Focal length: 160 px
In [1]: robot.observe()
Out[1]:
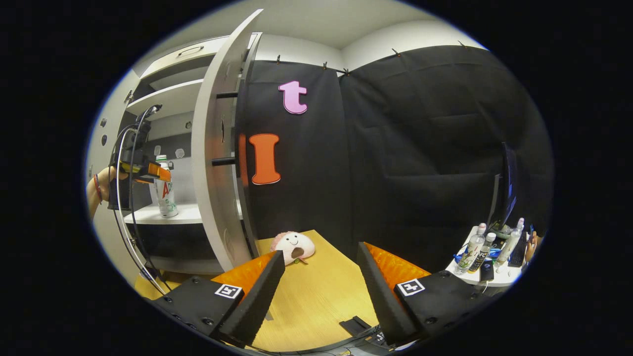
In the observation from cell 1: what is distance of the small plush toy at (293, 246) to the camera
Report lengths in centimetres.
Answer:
67.0
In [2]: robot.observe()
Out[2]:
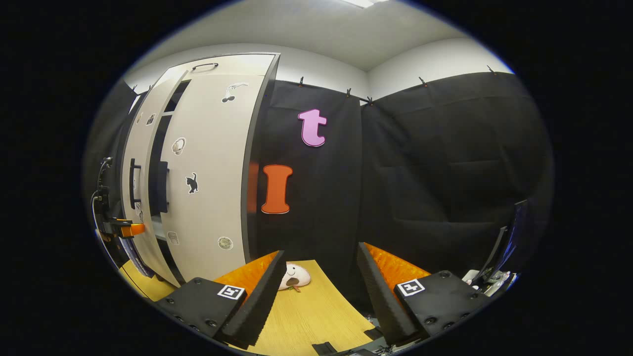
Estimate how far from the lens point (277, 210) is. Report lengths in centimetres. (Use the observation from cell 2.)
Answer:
93.2
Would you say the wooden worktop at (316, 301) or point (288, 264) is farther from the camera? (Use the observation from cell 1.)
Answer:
point (288, 264)
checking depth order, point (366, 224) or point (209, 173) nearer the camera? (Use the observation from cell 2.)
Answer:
point (209, 173)
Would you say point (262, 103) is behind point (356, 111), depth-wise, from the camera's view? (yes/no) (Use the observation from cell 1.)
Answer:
no
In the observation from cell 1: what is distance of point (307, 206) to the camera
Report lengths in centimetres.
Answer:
105.2
